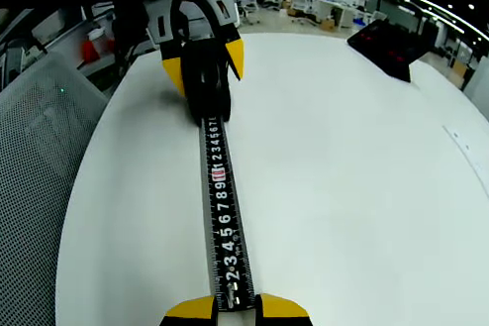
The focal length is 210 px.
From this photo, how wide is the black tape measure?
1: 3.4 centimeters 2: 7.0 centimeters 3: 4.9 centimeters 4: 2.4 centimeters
4
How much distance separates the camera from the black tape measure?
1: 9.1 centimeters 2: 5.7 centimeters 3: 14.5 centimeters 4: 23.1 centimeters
3
